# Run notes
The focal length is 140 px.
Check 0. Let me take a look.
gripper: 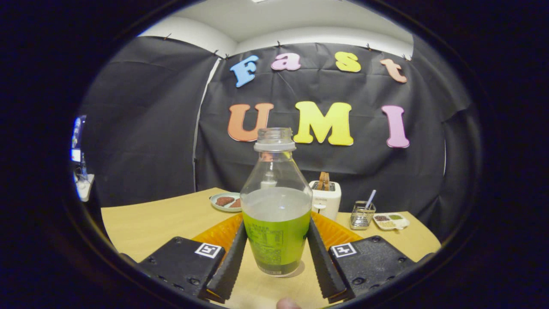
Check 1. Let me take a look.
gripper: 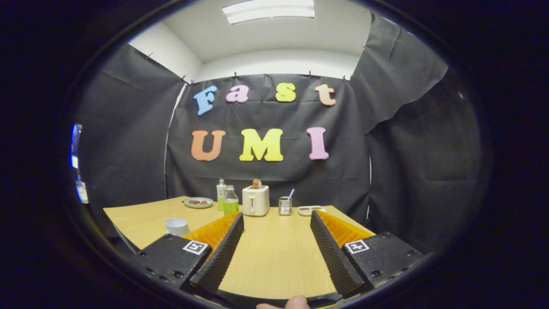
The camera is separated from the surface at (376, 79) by 631 millimetres.
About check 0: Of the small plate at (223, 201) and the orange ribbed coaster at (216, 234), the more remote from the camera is the small plate.
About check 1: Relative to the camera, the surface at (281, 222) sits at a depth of 585 millimetres.
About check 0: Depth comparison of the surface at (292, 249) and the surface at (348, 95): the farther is the surface at (348, 95).
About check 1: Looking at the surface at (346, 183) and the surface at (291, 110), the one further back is the surface at (291, 110).
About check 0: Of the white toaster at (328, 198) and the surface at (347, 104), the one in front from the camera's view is the white toaster at (328, 198).
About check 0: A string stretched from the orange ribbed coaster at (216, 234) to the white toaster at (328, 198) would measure 387 millimetres.
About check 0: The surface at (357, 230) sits 382 millimetres from the camera.
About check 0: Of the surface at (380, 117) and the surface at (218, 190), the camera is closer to the surface at (380, 117).
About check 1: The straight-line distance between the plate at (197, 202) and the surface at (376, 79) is 1580 millimetres.
